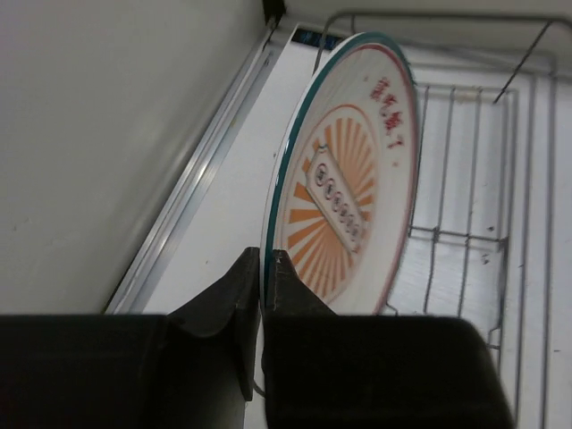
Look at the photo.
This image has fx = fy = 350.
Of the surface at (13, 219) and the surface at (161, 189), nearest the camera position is the surface at (13, 219).
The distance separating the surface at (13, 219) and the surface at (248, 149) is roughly 11.0 in.
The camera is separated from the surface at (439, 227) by 16.1 in.
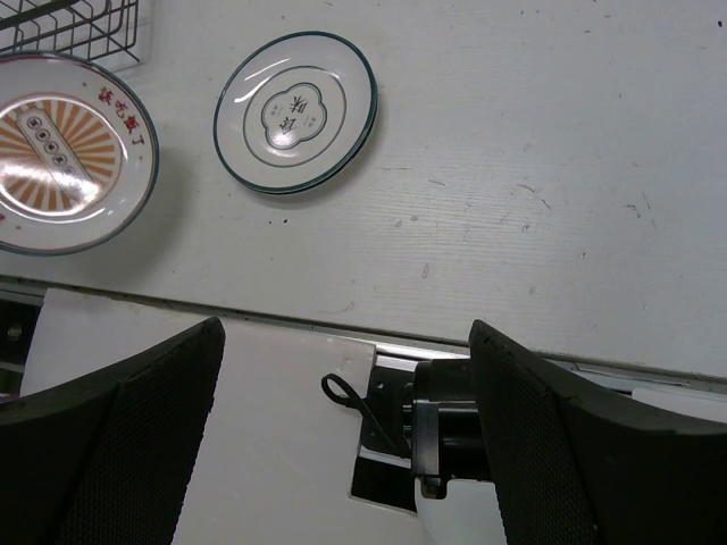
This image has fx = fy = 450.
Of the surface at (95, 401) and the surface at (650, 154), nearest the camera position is the surface at (95, 401).
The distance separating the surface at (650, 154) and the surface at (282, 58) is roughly 14.7 in.
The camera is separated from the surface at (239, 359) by 17.1 in.
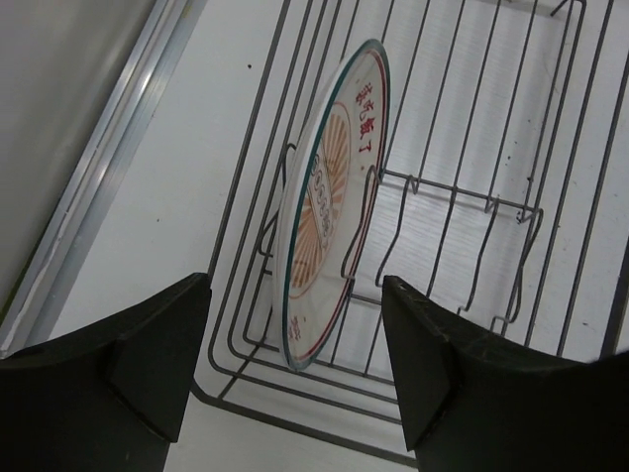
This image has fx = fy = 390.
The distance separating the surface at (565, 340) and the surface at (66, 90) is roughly 19.8 in.
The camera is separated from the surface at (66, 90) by 14.0 in.
